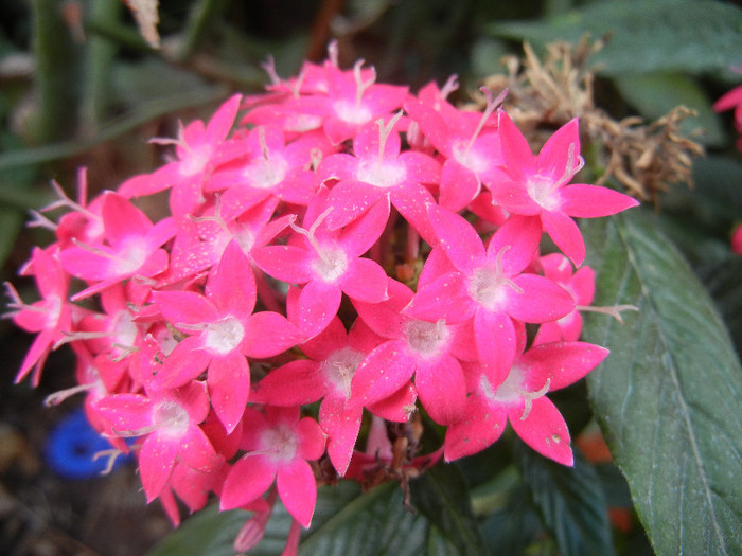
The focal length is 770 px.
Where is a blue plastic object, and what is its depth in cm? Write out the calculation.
Pixel: (76, 448)
Edge pixels: (57, 424), (99, 474)
Size in pixels = √((99 - 57)² + (474 - 424)²) = 65 px
Actual size ≈ 1.6 cm
Depth = focal length × actual size / size in pixels = 770 × 1.6 / 65 = 19.0 cm
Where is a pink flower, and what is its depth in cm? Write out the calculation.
Pixel: (222, 335)
Edge pixels: (228, 430), (234, 241)
Size in pixels = √((234 - 228)² + (430 - 241)²) = 189 px
Actual size ≈ 1.8 cm
Depth = focal length × actual size / size in pixels = 770 × 1.8 / 189 = 7.3 cm
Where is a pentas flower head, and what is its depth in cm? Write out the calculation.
Pixel: (320, 296)
Edge pixels: (23, 364), (723, 105)
Size in pixels = √((723 - 23)² + (364 - 105)²) = 746 px
Actual size ≈ 7.7 cm
Depth = focal length × actual size / size in pixels = 770 × 7.7 / 746 = 7.9 cm
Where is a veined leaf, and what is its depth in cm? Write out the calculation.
Pixel: (204, 534)
Edge pixels: (147, 554), (249, 516)
Size in pixels = √((249 - 147)² + (554 - 516)²) = 109 px
Actual size ≈ 1.5 cm
Depth = focal length × actual size / size in pixels = 770 × 1.5 / 109 = 10.6 cm
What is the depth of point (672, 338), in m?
0.096
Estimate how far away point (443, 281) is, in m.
0.074
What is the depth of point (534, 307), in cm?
7.5
